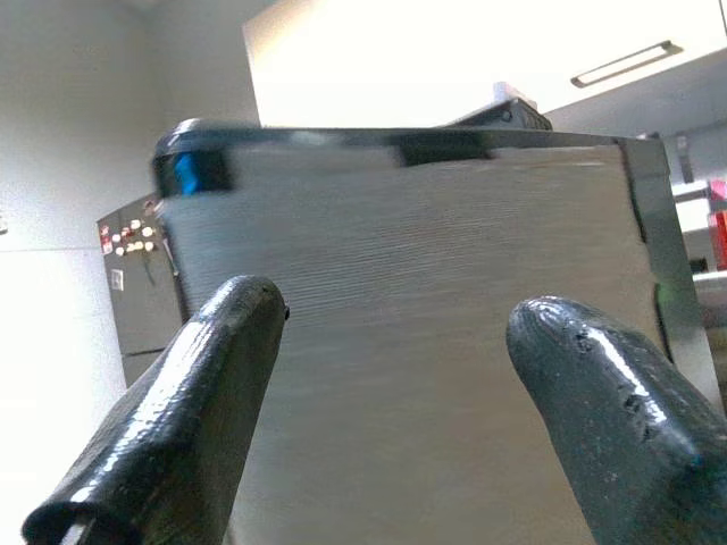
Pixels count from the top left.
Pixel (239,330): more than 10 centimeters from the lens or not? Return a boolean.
false

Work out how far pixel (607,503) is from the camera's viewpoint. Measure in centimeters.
6.7 centimeters from the camera.

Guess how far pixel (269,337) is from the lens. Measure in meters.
It's roughly 0.096 meters from the lens.

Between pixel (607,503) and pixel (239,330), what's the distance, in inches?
The distance is about 2.4 inches.

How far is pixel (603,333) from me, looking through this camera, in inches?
2.9 inches.

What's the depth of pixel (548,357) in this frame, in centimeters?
Looks like 8.4 centimeters.

